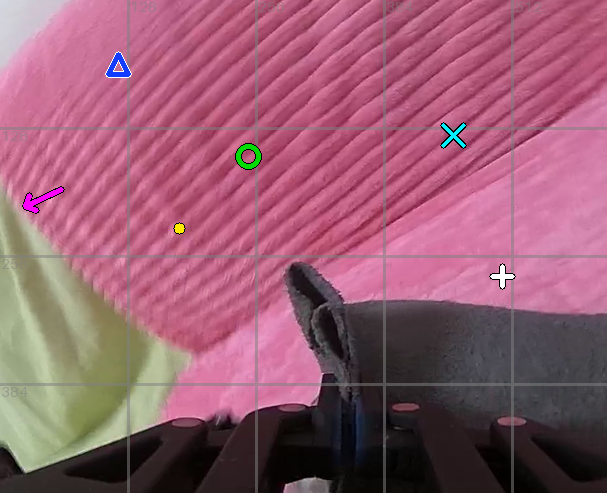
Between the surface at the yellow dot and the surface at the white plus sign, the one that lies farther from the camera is the surface at the yellow dot.
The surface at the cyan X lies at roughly 16.9 in from the camera.
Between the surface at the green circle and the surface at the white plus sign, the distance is 10.3 in.
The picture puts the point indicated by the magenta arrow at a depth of 19.7 in.
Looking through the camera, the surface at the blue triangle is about 17.5 in away.
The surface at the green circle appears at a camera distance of 18.1 in.
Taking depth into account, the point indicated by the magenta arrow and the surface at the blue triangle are 7.7 in apart.
